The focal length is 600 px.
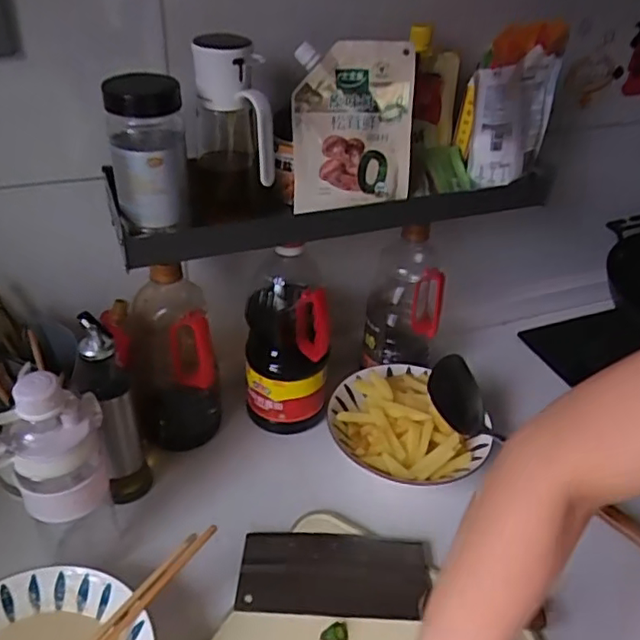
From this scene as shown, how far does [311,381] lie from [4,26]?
0.477m

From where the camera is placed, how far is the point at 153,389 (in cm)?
70.3

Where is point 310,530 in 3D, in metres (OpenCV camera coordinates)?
(-0.011, 0.232, 0.656)

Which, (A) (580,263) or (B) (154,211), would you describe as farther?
(A) (580,263)

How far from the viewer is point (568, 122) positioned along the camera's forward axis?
796 mm

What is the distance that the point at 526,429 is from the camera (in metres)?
0.389

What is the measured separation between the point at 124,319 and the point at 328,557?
13.27 inches

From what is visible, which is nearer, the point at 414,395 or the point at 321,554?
the point at 321,554

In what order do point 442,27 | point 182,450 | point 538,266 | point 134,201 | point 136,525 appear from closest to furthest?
1. point 134,201
2. point 442,27
3. point 136,525
4. point 182,450
5. point 538,266

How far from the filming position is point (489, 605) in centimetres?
37.4

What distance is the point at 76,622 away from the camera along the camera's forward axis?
1.775 feet

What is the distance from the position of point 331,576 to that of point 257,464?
0.173m

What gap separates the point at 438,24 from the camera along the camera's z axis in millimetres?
592

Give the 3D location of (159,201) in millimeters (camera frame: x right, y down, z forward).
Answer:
(-148, -109, 548)

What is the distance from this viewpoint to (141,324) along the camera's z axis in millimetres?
667

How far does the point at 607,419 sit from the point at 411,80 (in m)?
0.391

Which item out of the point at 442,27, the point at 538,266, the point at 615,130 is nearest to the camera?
the point at 442,27

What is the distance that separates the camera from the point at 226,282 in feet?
2.513

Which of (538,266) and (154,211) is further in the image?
(538,266)

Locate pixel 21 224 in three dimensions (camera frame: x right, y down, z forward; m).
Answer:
(-0.330, -0.105, 0.658)

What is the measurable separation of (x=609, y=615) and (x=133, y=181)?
659 mm

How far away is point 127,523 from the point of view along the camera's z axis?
0.665m

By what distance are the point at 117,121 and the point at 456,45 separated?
376 mm
